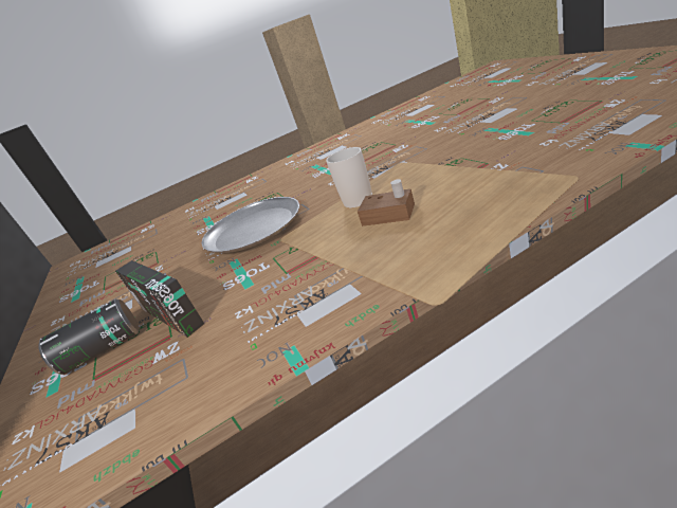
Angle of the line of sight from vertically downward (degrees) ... 61
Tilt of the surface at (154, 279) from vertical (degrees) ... 90
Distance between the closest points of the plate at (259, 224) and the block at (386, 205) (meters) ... 0.150
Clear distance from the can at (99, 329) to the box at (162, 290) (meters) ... 0.021
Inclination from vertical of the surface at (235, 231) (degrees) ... 90
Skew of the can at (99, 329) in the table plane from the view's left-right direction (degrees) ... 30
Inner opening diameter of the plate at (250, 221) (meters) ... 0.214
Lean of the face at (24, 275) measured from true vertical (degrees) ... 0
